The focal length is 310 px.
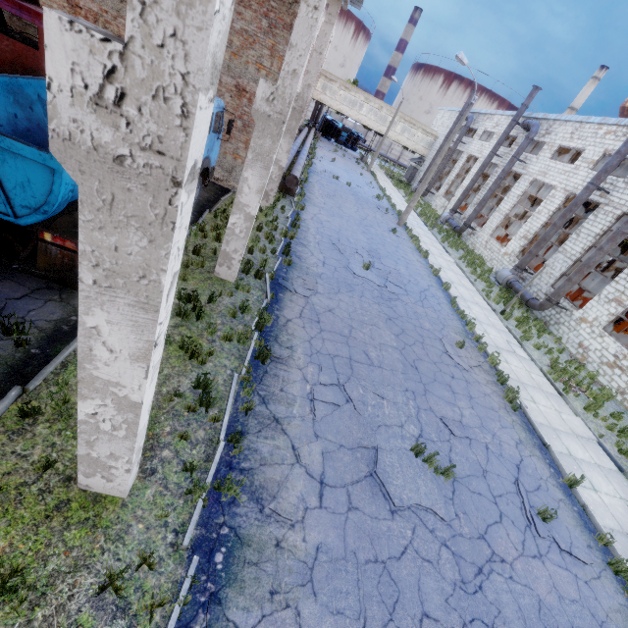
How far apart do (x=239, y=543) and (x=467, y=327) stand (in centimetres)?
1249

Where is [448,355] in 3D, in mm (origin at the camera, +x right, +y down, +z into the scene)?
(4737, 1464, 11023)

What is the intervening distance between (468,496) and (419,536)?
5.92 feet

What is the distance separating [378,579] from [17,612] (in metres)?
4.32

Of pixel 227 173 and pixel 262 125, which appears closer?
pixel 262 125

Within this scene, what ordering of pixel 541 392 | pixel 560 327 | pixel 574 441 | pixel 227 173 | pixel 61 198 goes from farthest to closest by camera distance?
1. pixel 560 327
2. pixel 227 173
3. pixel 541 392
4. pixel 574 441
5. pixel 61 198

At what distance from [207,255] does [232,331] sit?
11.1ft

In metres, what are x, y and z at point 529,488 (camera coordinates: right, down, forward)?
(5.16, 4.17, 7.52)

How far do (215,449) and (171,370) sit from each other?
71.2 inches

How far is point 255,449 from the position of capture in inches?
216

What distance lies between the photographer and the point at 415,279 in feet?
52.6

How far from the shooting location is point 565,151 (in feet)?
105

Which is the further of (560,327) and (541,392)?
(560,327)

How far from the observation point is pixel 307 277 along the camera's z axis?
11250mm

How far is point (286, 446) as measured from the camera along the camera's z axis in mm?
5762

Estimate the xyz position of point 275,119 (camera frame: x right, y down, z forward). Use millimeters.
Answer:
(-844, -4243, 6840)

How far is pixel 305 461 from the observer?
5.65 meters

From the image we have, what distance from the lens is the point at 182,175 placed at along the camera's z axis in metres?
1.89

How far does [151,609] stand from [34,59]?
14.1 m

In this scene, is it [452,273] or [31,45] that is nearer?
[31,45]

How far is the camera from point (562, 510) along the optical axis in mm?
7414

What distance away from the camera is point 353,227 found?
18.8 meters

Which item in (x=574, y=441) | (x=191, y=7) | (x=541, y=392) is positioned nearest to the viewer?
(x=191, y=7)
